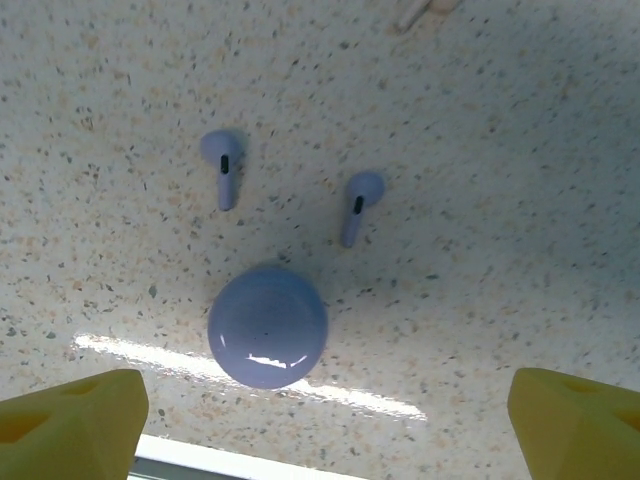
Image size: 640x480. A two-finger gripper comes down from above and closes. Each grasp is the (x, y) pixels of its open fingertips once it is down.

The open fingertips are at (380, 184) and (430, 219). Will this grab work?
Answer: No

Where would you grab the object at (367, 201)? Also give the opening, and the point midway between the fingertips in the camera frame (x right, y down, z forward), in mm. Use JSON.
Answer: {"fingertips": [[316, 185], [390, 229]], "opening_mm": 37, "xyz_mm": [14, -16, 171]}

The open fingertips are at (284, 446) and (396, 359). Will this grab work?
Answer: No

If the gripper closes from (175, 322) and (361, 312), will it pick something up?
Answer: Yes

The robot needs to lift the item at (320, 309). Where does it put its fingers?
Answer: [[190, 296], [348, 350]]

